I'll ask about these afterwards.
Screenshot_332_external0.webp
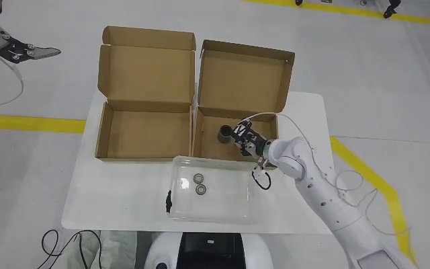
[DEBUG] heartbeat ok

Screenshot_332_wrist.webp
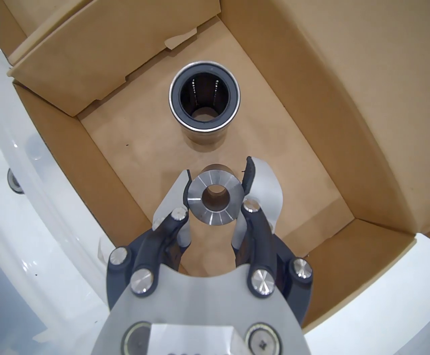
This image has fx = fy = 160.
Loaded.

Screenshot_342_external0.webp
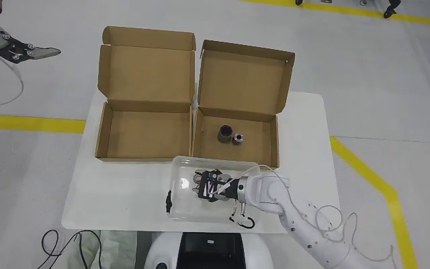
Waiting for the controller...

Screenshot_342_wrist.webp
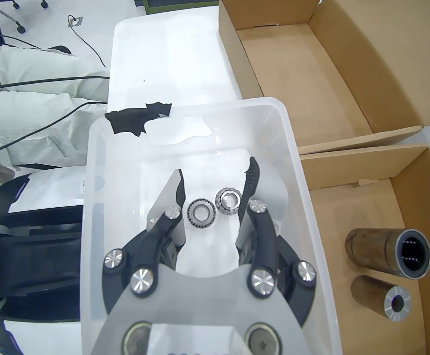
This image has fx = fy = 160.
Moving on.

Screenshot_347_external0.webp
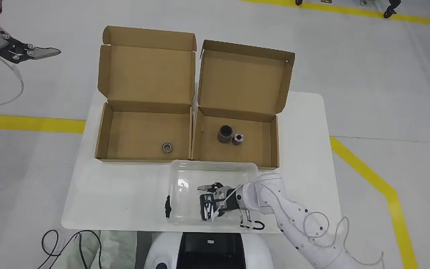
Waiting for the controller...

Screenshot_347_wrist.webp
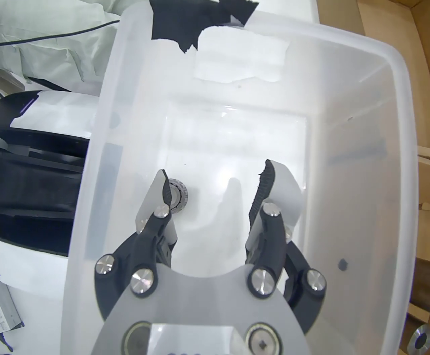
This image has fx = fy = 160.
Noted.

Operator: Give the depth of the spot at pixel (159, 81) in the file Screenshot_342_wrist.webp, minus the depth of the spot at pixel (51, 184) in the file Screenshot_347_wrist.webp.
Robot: -146 mm
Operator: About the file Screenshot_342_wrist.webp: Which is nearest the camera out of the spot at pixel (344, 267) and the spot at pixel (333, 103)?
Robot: the spot at pixel (344, 267)
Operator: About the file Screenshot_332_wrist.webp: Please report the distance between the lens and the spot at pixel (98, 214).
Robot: approximately 122 mm
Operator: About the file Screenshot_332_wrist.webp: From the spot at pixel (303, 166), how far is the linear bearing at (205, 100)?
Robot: approximately 127 mm
